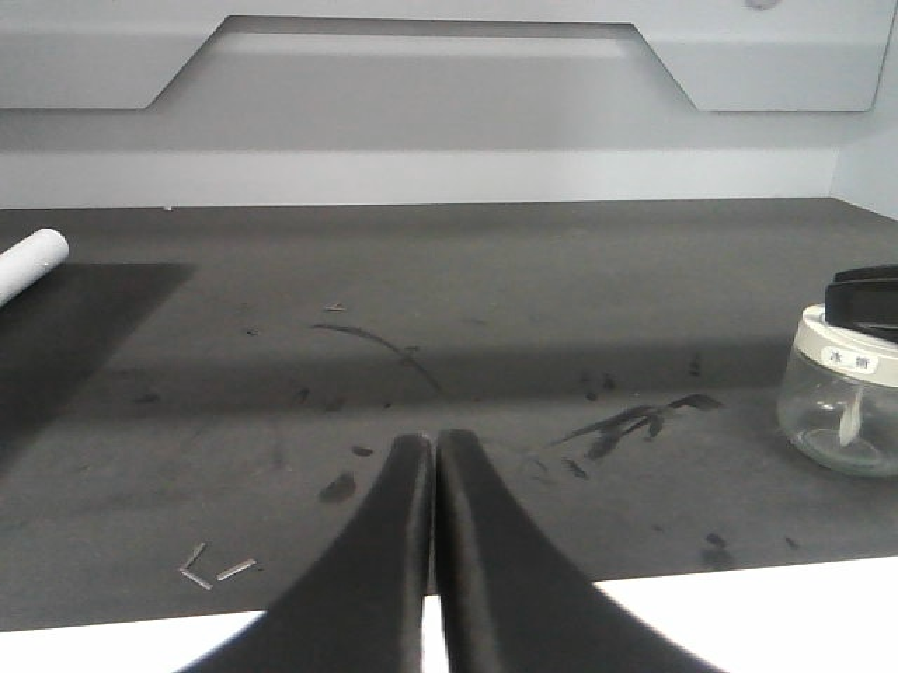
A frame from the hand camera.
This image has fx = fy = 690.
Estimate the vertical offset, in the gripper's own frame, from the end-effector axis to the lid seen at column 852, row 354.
Down 0.093 m

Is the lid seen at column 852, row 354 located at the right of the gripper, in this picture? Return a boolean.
True

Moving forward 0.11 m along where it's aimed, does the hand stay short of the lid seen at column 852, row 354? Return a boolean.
True

